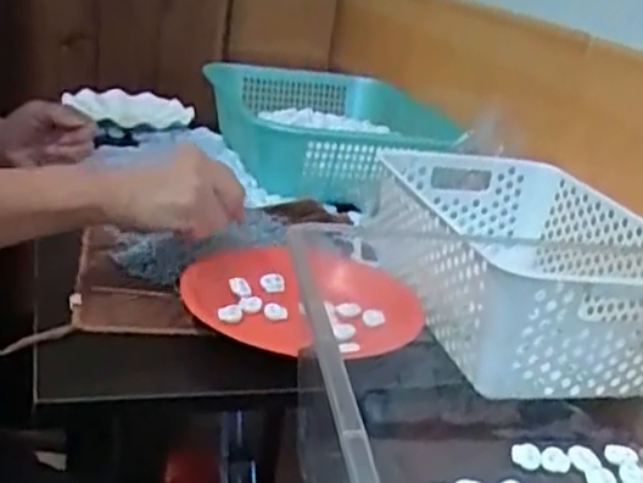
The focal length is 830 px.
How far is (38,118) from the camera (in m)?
0.891

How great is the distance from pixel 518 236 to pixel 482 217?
46mm

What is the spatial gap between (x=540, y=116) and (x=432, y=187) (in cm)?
19.0

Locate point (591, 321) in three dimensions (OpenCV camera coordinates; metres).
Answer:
(0.197, 0.058, 0.598)

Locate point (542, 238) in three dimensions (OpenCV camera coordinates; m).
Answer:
(0.238, -0.003, 0.885)

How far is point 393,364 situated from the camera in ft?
2.123

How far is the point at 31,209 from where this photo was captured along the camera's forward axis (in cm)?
61.9

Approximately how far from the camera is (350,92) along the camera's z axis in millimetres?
1390

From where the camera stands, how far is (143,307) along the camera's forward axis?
0.680m

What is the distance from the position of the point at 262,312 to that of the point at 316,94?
2.402 ft

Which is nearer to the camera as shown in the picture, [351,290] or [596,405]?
[596,405]

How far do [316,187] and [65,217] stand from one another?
1.428 ft

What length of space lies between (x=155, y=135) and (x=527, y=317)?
70.4 cm

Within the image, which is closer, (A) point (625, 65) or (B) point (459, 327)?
(B) point (459, 327)

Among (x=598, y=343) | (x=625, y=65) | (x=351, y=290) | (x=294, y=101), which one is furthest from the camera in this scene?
(x=294, y=101)

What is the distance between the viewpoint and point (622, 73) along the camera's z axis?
838 millimetres

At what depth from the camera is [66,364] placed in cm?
64.7

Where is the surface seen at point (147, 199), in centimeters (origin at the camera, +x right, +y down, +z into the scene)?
(-13.8, -3.3, 66.9)

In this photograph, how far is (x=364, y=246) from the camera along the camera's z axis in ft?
2.863

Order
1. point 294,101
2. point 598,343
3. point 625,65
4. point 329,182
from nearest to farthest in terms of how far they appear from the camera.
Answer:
point 598,343 < point 625,65 < point 329,182 < point 294,101

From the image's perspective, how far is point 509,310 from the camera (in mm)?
600

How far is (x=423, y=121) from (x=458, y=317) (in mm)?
699

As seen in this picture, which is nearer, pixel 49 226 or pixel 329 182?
pixel 49 226
